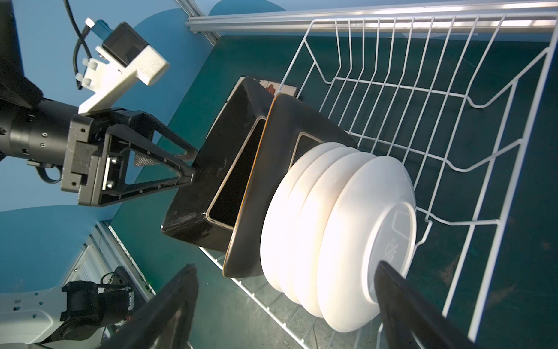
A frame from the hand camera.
Q: Is it the point at (282, 234) or the point at (42, 210) that's farther from the camera?
A: the point at (42, 210)
Q: Estimate the real-world distance between the point at (414, 334) and the point at (361, 318). I need it in metres.
A: 0.190 meters
Q: What is the depth separation between the point at (414, 334) and the point at (361, 318), the farther of the two in metres?
A: 0.158 meters
Q: Of the point at (105, 332) and the point at (118, 116), which has the smaller depth?
A: the point at (118, 116)
Q: What's the depth of the point at (271, 148) in this frame in metres?
A: 0.216 meters
Q: Based on this photo, what's the distance between the point at (105, 332) and the point at (282, 234) in metres?
A: 0.566 meters
Q: Can you measure the point at (118, 116) to the point at (42, 210) in metres?
A: 0.637 meters
